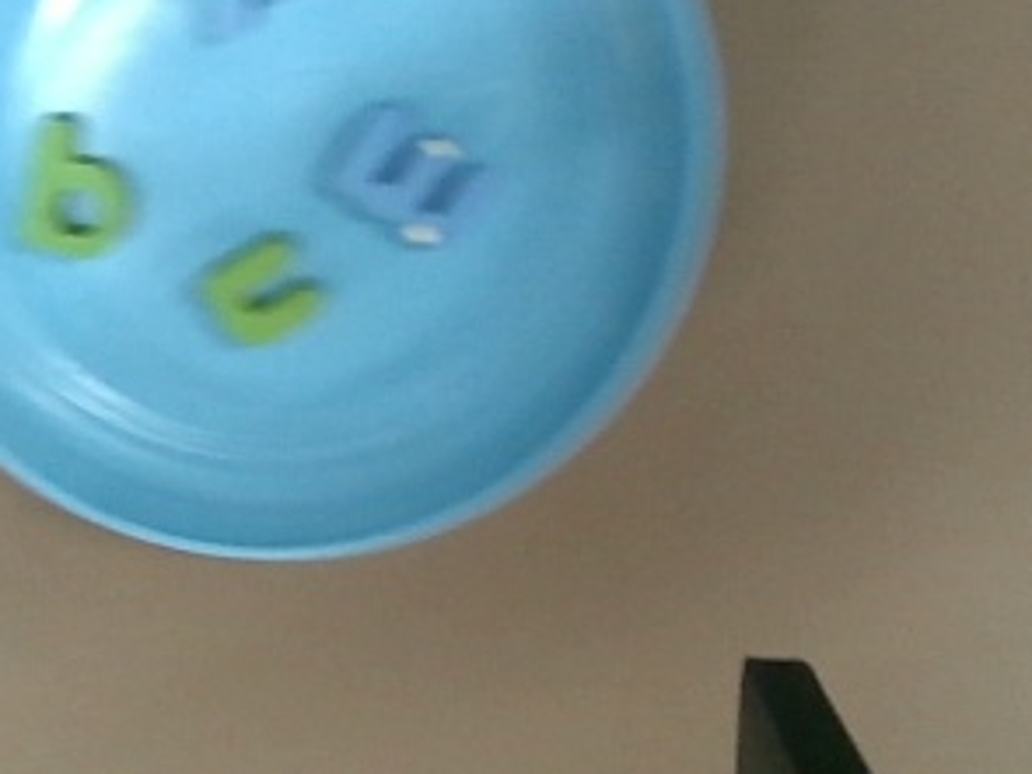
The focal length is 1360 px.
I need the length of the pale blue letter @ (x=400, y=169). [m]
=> approx. 0.039m
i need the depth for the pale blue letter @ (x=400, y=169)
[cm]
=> approx. 33.7cm
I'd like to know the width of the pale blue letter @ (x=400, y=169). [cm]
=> approx. 2.5cm
